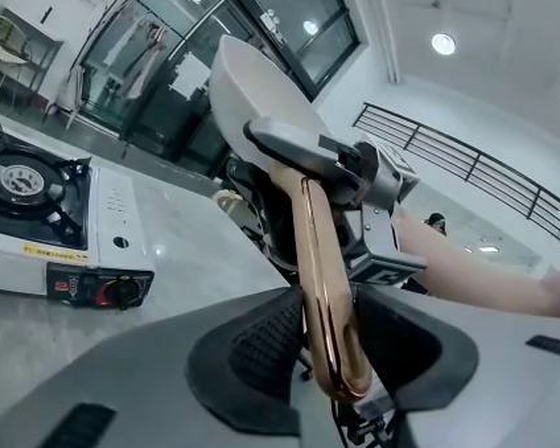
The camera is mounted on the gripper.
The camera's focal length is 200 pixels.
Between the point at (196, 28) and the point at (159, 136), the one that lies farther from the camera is the point at (159, 136).
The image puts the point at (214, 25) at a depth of 1.9 m.
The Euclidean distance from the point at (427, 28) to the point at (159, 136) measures 5.2 m.
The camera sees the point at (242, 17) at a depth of 2.0 m.
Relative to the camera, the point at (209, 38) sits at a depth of 2.0 m.
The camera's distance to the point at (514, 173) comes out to 2.0 m.
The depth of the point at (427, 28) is 2.0 m.
